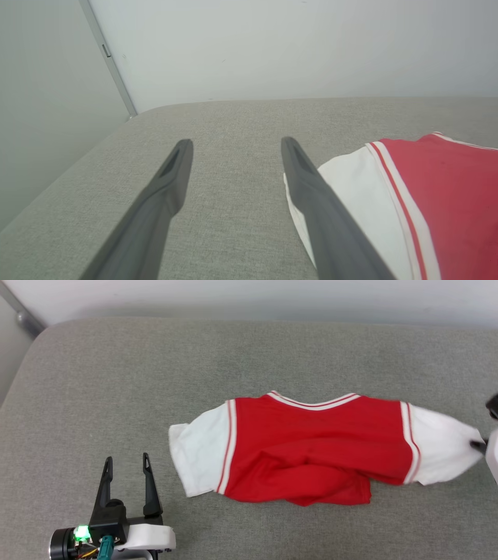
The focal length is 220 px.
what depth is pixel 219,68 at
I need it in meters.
0.605 m
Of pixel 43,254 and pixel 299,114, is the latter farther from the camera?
yes
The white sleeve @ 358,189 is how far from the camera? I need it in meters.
0.222 m
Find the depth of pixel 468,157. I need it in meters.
0.228 m
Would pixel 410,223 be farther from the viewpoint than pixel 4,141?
no
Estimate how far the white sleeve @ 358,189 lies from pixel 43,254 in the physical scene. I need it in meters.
0.321 m
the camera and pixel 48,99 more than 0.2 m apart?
yes
